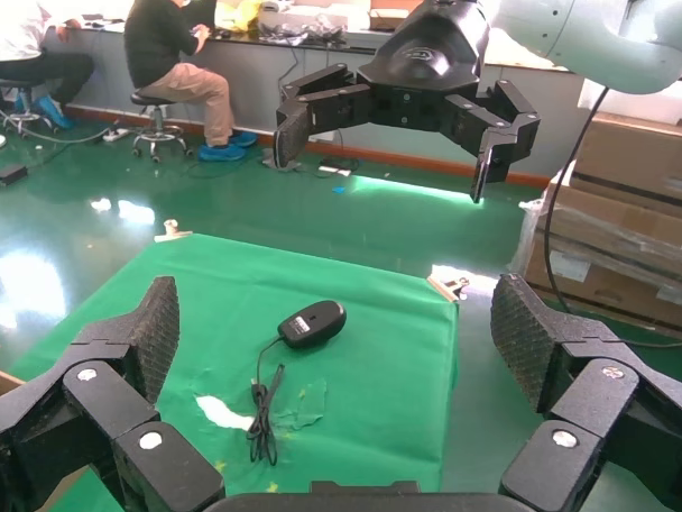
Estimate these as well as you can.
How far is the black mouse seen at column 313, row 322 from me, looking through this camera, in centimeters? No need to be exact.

It's about 73 cm away.

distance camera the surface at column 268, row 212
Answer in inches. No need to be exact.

108 in, roughly.

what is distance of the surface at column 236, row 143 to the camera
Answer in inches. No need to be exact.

That's 135 in.

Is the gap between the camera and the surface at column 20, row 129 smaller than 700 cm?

Yes

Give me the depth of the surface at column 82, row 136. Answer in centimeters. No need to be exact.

365 cm from the camera.

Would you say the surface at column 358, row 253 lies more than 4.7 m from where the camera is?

No

